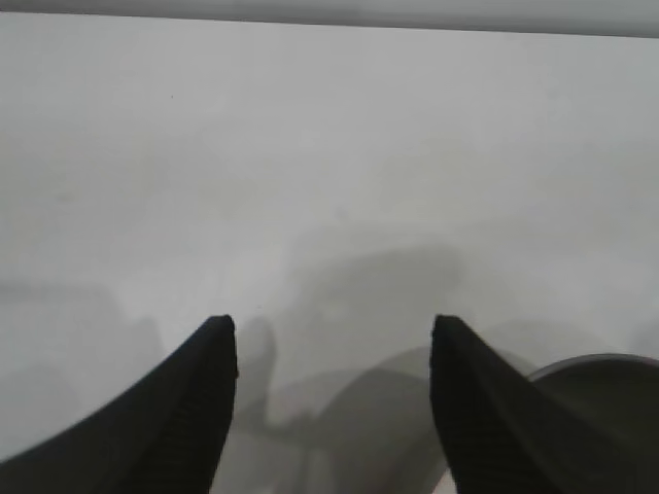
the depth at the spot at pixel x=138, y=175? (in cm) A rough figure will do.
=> 25 centimeters
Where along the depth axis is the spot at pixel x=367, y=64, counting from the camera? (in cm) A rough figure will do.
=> 32 centimeters
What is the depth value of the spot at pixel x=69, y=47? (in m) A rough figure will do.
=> 0.25 meters
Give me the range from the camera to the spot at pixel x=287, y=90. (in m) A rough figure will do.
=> 0.29 meters
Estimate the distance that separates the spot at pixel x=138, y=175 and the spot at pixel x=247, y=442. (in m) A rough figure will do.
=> 0.13 meters
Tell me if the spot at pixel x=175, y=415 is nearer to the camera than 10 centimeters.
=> Yes
